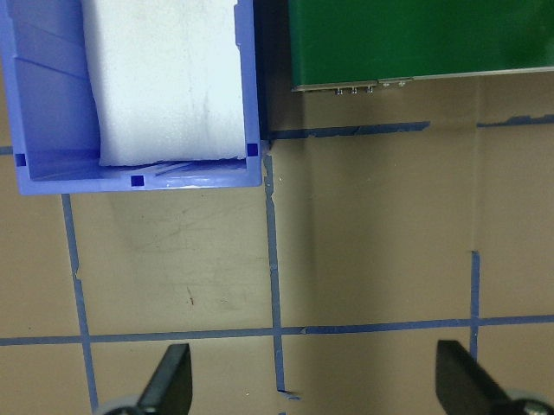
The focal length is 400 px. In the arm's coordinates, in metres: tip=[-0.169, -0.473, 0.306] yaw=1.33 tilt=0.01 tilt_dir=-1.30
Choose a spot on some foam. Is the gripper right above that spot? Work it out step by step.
Foam: pixel (164, 58)
Where the gripper would land: (295, 225)
Gap right in the picture ~ -0.131 m
Gap up in the picture ~ 0.185 m
Picture right, in the arm's axes = (cos(yaw), sin(yaw)) = (cos(1.33), sin(1.33)) = (0.238, 0.971)
Picture up, in the arm's axes = (-sin(yaw), cos(yaw)) = (-0.971, 0.238)
Move = gap right * picture right + gap up * picture up = -0.131 * (0.238, 0.971) + 0.185 * (-0.971, 0.238) = (-0.211, -0.083) m
New position = tip + move = (-0.169, -0.473) + (-0.211, -0.083) = (-0.380, -0.556) m
Length of the move = sqrt((-0.211)**2 + (-0.083)**2) = 0.227 m
Lined up (within 0.02 m)? 0.227 >= 0.02, so no
